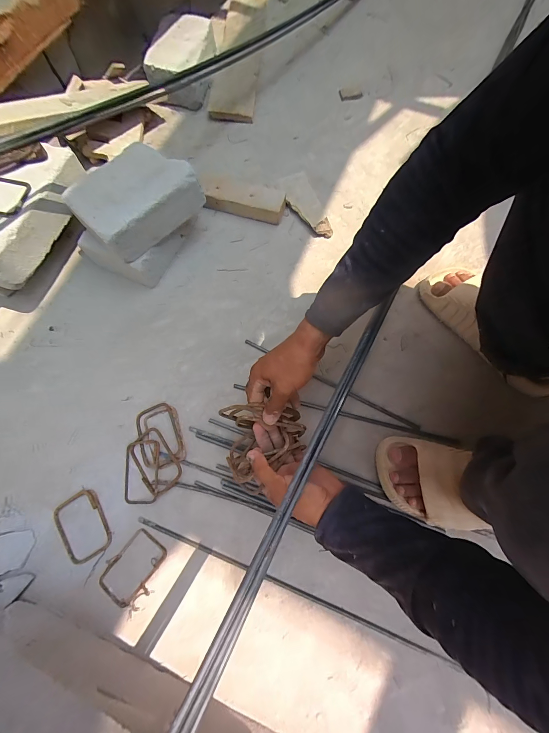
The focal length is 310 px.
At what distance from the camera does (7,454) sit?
1.778 ft

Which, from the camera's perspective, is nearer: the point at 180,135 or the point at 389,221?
the point at 389,221

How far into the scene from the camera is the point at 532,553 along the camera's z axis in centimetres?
17.1

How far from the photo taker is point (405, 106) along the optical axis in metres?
0.766

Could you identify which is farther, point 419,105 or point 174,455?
point 419,105

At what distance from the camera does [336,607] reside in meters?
0.470

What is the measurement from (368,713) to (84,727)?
37.0 cm

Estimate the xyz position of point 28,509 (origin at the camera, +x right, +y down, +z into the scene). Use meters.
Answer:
(-0.406, 0.235, 0.508)

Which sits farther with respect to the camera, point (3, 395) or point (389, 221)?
point (3, 395)

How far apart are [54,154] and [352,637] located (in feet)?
3.075

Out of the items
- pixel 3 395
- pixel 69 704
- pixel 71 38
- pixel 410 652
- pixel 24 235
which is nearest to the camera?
pixel 69 704

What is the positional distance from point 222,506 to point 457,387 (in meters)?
0.471

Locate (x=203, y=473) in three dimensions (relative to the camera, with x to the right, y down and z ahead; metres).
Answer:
(-0.122, 0.184, 0.529)

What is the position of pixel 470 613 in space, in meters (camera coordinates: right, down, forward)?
(0.163, 0.205, 0.255)

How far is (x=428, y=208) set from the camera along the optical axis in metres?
0.298

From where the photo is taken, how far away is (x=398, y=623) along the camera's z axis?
0.461m

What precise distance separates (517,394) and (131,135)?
100.6 centimetres

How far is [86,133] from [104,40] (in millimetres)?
243

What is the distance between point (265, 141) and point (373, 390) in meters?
0.644

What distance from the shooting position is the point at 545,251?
356 mm

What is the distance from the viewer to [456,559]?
29.3cm

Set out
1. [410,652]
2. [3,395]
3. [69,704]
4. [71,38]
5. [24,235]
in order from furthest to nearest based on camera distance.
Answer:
[71,38] > [3,395] > [24,235] > [410,652] > [69,704]

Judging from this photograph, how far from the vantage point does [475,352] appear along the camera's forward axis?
58.0 cm
